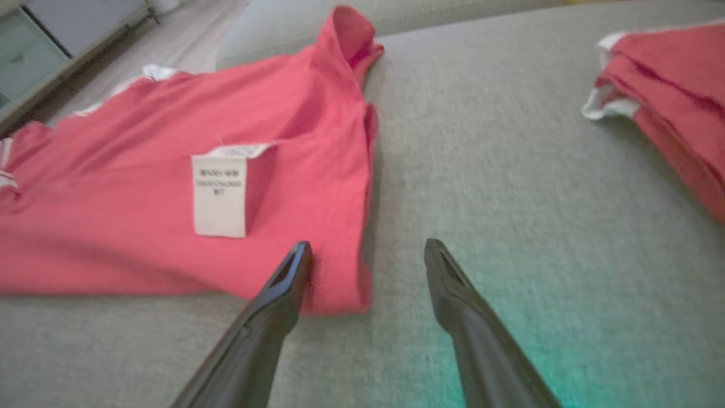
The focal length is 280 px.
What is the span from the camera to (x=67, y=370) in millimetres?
114

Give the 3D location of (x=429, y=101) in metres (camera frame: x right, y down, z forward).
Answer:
(0.039, -0.073, 0.164)

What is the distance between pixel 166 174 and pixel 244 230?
8.0 centimetres

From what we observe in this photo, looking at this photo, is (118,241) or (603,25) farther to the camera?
(603,25)

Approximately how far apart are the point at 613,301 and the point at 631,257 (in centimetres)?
1.9

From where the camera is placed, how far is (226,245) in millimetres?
118

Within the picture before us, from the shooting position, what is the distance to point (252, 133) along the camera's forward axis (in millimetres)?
171

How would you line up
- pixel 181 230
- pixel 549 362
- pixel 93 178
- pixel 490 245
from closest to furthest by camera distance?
pixel 549 362 → pixel 490 245 → pixel 181 230 → pixel 93 178

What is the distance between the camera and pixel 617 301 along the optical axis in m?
0.088

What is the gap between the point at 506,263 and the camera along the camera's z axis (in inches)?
3.98

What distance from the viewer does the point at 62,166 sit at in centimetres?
19.3

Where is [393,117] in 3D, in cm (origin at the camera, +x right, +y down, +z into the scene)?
(1.8, -6.3, 16.0)

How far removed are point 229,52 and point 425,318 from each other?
0.512 metres

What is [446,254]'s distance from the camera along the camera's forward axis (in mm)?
94

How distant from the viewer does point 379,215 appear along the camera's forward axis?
0.405 feet

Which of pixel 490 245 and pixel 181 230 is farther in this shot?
pixel 181 230

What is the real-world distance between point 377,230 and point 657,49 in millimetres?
144

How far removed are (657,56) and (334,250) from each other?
157mm

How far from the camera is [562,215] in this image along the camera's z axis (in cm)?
10.7

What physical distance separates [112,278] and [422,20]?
42.6 centimetres

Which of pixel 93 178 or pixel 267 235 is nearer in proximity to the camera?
pixel 267 235

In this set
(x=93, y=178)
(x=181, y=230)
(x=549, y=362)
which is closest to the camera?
(x=549, y=362)

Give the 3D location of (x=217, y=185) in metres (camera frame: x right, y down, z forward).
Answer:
(-0.061, -0.017, 0.117)
